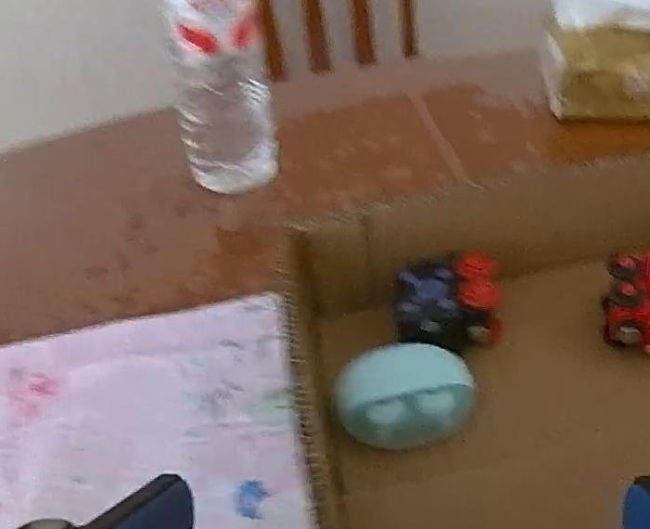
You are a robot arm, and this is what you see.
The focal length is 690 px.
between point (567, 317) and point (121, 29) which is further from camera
Point (121, 29).
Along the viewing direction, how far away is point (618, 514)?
9.6 in.
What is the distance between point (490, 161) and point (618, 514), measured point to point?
11.5 in.
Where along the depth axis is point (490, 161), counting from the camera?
18.9 in.
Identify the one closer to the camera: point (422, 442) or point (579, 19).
Point (422, 442).
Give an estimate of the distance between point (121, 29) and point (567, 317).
42.3 in.
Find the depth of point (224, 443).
12.5 in.
